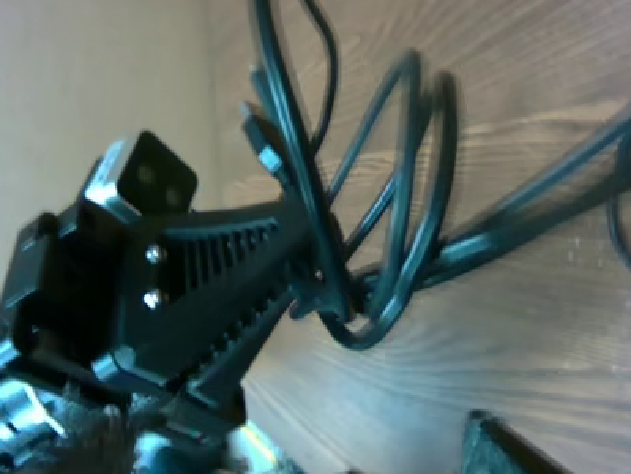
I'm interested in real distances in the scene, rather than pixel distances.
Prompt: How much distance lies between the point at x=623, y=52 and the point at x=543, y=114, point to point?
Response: About 5.9 cm.

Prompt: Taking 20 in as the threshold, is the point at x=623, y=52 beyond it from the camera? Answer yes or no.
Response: No.

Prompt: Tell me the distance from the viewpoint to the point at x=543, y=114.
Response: About 34.3 cm.

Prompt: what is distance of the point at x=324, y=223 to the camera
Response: About 17.5 cm.

